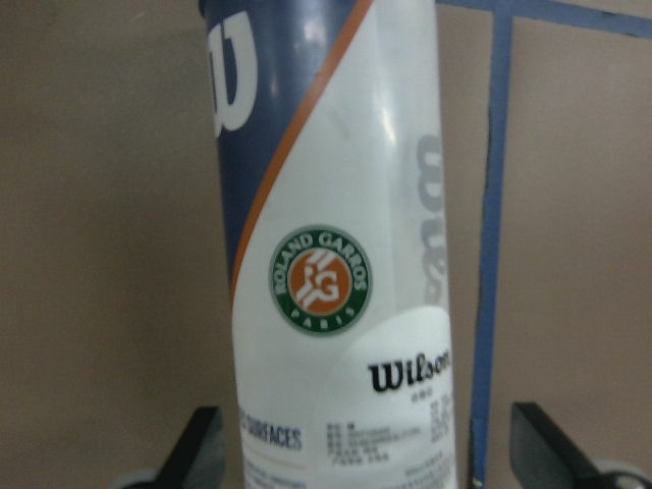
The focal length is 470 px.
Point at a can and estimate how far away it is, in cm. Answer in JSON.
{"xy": [327, 84], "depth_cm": 11.4}
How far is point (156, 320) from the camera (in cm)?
18.6
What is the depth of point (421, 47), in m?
0.127
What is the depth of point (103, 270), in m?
0.181
